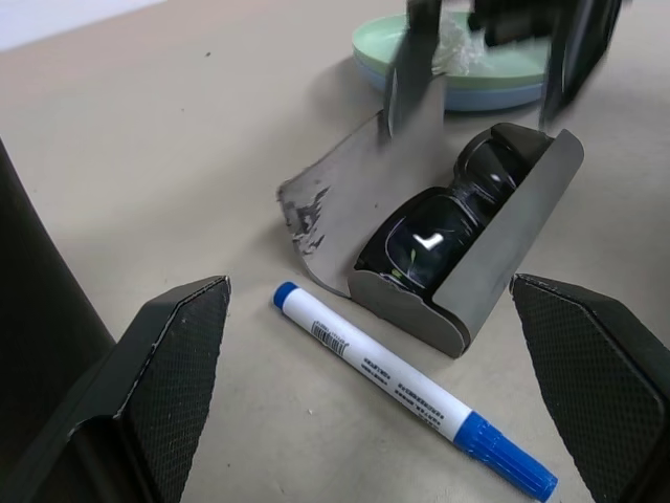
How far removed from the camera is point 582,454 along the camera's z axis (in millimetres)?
73

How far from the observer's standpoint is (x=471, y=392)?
16.5cm

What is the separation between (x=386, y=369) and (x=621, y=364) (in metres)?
0.100

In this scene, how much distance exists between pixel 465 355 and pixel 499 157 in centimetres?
11.3

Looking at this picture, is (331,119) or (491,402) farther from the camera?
(331,119)

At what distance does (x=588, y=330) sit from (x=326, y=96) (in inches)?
12.37

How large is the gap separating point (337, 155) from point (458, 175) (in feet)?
0.235

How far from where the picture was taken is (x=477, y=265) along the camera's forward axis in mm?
165

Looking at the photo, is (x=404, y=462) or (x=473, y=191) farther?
(x=473, y=191)

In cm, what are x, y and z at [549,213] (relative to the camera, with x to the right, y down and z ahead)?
(10.7, -2.0, 20.3)

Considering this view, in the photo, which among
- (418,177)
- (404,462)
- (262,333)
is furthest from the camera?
(418,177)

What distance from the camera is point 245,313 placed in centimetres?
19.7

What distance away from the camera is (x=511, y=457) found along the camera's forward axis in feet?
0.450

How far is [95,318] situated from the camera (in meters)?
0.128

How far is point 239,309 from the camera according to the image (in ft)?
0.650

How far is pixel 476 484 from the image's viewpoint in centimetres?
14.1

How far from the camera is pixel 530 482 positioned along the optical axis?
13.4 cm

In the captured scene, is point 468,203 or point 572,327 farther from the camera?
point 468,203

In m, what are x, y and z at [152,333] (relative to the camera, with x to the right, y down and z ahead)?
(-0.030, 0.013, 0.067)

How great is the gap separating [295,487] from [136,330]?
104 millimetres

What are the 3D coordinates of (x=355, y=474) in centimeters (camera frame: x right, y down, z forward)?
(0.7, 8.0, 14.6)

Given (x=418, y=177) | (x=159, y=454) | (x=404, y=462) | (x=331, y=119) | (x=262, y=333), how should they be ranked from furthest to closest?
(x=331, y=119), (x=418, y=177), (x=262, y=333), (x=404, y=462), (x=159, y=454)

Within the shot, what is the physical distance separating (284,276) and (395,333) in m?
0.063
